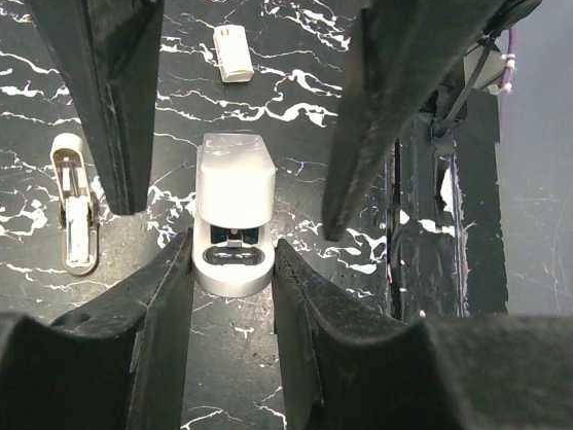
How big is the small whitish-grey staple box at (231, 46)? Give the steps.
Physical size ≈ 6.0 cm
Edge pixels: (227, 24), (238, 81)
Size in pixels = √((238 - 227)² + (81 - 24)²) = 58 px
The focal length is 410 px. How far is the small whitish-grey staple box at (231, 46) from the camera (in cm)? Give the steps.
Depth = focal length · physical size / size in pixels = 410 · 6.0 / 58 = 42.4 cm
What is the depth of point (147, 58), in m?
0.109
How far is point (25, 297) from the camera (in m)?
0.311
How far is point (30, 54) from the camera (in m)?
0.373
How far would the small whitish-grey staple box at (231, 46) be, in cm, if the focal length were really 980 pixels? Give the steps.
Depth = focal length · physical size / size in pixels = 980 · 6.0 / 58 = 101.4 cm
